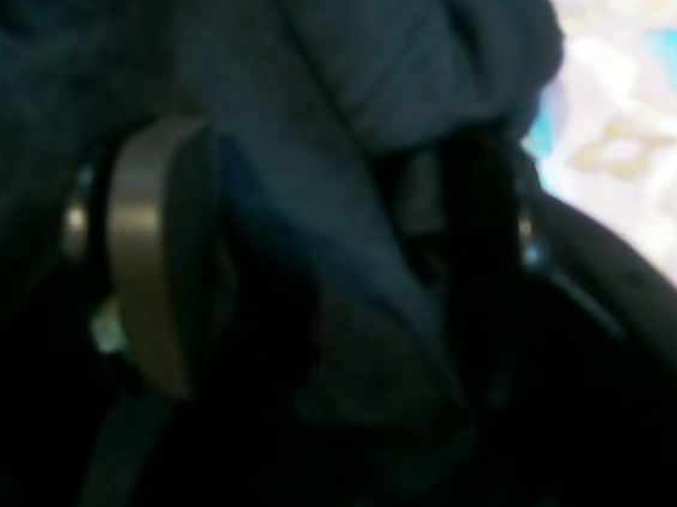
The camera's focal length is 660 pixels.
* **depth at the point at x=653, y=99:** 5.1 inches
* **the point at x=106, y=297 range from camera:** 3.3 inches
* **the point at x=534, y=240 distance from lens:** 3.2 inches
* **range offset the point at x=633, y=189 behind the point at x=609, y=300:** 2.3 inches
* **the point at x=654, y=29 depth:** 5.1 inches
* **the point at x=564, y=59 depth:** 5.0 inches
